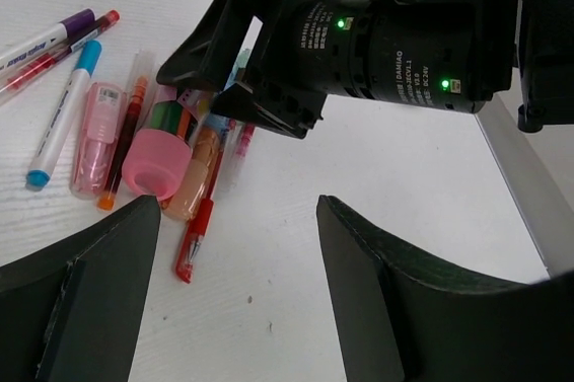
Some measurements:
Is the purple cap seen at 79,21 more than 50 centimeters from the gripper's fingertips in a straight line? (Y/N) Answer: N
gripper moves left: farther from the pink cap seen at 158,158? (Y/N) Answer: N
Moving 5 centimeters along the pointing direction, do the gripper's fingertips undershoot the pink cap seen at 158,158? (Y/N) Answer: Y
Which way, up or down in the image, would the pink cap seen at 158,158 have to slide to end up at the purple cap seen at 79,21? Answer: up
